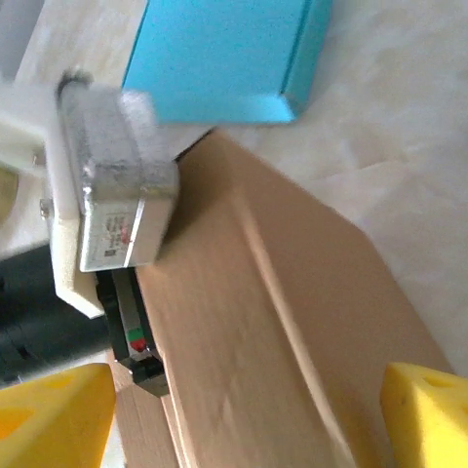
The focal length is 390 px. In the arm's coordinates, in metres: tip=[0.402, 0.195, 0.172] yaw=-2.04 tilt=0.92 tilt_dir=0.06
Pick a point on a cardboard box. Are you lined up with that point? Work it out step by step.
Cardboard box: at (281, 316)
Spot straight below the gripper: (257, 382)
Error right in the image ≈ 0.008 m
Error up in the image ≈ 0.016 m
Image right, in the arm's axes = (cos(yaw), sin(yaw)) = (cos(-2.04), sin(-2.04)) = (-0.452, -0.892)
Image up, in the arm's axes = (-sin(yaw), cos(yaw)) = (0.892, -0.452)
Move = error right × image right + error up × image up = 0.008 × (-0.452, -0.892) + 0.016 × (0.892, -0.452) = (0.011, -0.014) m
Target = tip + move = (0.402, 0.195) + (0.011, -0.014) = (0.413, 0.181) m
Length of the move = √(0.011² + (-0.014)²) = 0.018 m
Lined up (within 0.02 m)? 0.018 < 0.02, so yes
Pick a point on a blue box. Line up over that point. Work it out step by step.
Blue box: at (214, 60)
Spot straight below the gripper: (257, 382)
Error right in the image ≈ -0.106 m
Error up in the image ≈ 0.238 m
Image right, in the arm's axes = (cos(yaw), sin(yaw)) = (cos(-2.04), sin(-2.04)) = (-0.452, -0.892)
Image up, in the arm's axes = (-sin(yaw), cos(yaw)) = (0.892, -0.452)
Move = error right × image right + error up × image up = -0.106 × (-0.452, -0.892) + 0.238 × (0.892, -0.452) = (0.260, -0.013) m
Target = tip + move = (0.402, 0.195) + (0.260, -0.013) = (0.662, 0.182) m
Length of the move = √(0.260² + (-0.013)²) = 0.260 m
Already lined up (within 0.02 m)? 0.260 ≥ 0.02, so no
